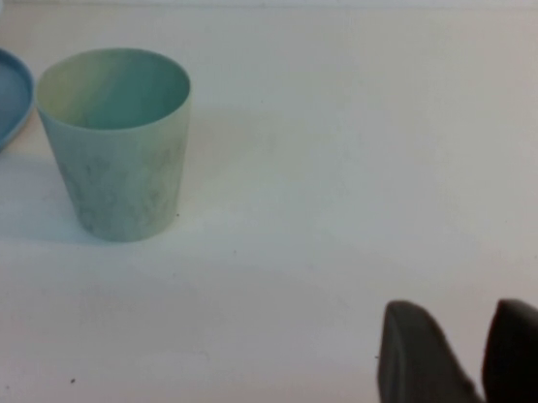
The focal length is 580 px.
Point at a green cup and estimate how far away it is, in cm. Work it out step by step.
Pixel: (114, 105)
Endpoints: (113, 48), (113, 239)
Apparent span = 239 - 48 = 191 px
Actual span ≈ 10.5 cm
Depth = focal length × actual span / apparent span = 580 × 10.5 / 191 = 31.9 cm
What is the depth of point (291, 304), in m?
0.30
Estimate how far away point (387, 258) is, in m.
0.33
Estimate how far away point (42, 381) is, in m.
0.26
